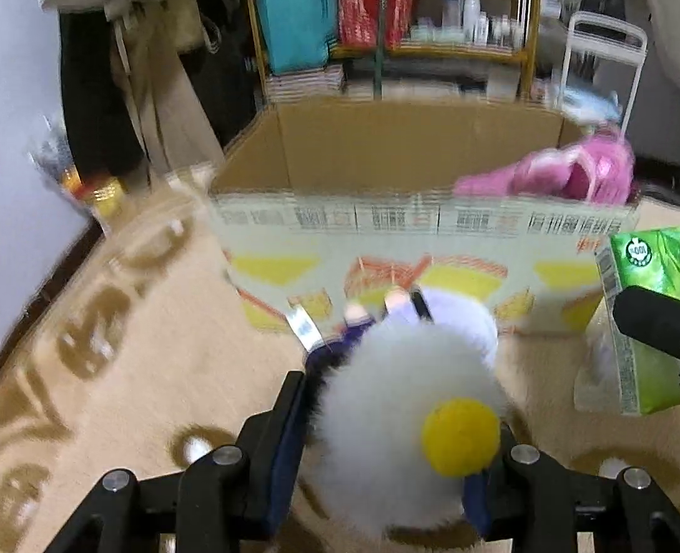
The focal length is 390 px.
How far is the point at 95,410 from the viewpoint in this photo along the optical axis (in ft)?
0.826

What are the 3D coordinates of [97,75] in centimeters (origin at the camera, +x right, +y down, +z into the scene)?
(-57.8, -46.3, 67.7)

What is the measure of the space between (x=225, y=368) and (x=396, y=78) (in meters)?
0.925

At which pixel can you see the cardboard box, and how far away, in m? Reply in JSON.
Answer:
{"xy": [394, 232], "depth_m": 0.217}

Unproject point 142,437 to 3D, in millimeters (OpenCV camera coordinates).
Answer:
(-137, 108, 223)

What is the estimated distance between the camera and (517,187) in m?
0.232

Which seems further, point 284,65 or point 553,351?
point 284,65

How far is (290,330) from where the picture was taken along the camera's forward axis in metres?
0.274

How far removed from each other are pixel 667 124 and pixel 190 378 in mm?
1582

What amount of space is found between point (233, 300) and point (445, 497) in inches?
9.92

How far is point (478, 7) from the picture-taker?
2.564 feet

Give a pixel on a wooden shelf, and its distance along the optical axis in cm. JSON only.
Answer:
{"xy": [474, 54], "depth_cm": 78.5}

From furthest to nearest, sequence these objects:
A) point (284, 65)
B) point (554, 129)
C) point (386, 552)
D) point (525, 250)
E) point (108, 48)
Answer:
point (284, 65), point (108, 48), point (554, 129), point (525, 250), point (386, 552)

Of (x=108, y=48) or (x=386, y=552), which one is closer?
(x=386, y=552)

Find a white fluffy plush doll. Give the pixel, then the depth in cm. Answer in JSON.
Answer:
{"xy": [400, 425], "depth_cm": 7.9}

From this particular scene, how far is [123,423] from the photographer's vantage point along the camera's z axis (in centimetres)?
23.3

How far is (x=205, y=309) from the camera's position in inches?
11.71

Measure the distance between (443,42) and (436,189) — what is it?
701mm

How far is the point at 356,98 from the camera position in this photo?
0.990 ft

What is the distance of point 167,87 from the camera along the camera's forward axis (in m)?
0.834
